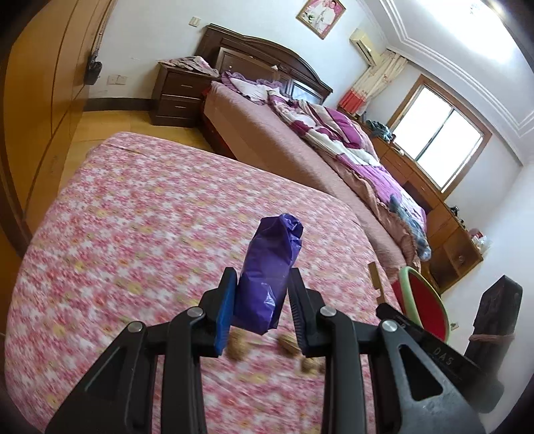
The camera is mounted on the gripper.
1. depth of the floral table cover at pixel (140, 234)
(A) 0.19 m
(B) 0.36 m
(A) 0.19 m
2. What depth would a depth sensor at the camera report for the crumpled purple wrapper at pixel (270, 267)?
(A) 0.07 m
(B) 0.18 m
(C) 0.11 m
(C) 0.11 m
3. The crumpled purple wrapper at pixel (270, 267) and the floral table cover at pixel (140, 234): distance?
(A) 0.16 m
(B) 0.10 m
(A) 0.16 m
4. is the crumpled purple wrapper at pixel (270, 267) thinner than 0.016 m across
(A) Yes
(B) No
(B) No
